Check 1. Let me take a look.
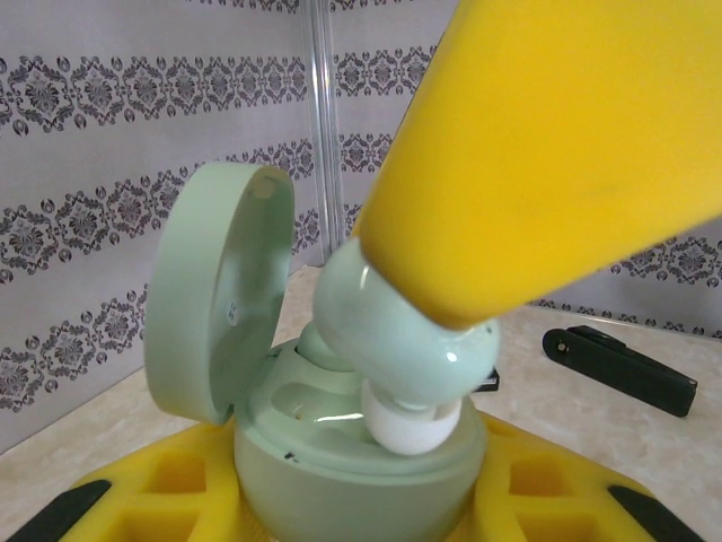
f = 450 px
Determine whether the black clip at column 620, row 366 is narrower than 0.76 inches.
no
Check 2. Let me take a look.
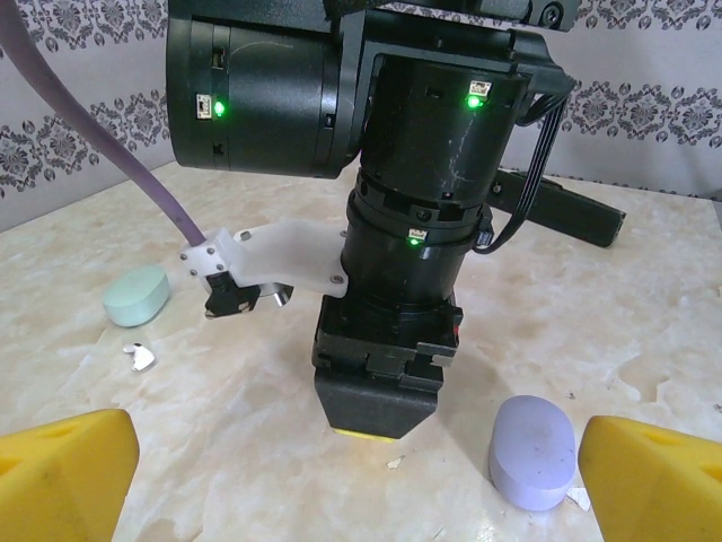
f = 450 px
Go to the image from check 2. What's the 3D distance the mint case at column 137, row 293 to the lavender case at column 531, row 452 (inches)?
11.8 inches
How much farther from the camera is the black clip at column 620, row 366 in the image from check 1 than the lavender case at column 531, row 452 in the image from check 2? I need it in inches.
10.2 inches
